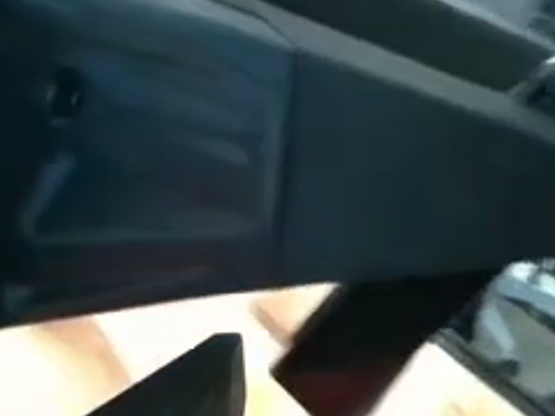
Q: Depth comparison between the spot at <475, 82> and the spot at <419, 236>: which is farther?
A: The spot at <475, 82>
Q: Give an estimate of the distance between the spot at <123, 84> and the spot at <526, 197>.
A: About 1.8 in
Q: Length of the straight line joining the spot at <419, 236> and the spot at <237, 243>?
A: About 0.8 in
